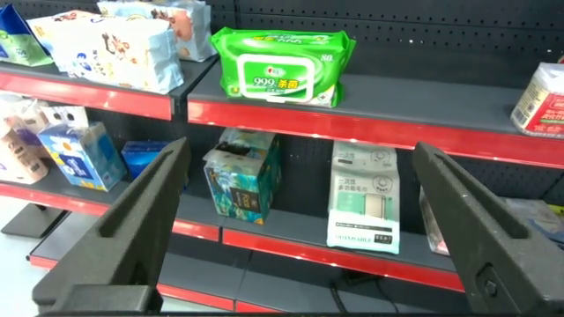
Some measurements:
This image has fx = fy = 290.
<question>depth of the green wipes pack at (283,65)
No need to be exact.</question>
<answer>From the look of it, the green wipes pack at (283,65) is 42 centimetres from the camera.</answer>
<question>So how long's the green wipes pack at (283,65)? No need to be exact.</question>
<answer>Lengthwise, the green wipes pack at (283,65) comes in at around 18 centimetres.</answer>
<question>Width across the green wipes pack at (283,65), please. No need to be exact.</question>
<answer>For the green wipes pack at (283,65), the width is 10 centimetres.</answer>
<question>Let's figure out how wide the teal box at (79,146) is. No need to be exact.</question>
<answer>Side to side, the width of the teal box at (79,146) is about 16 centimetres.</answer>
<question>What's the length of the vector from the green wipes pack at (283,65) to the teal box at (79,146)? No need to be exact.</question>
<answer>distance from the green wipes pack at (283,65) to the teal box at (79,146) is roughly 58 centimetres</answer>
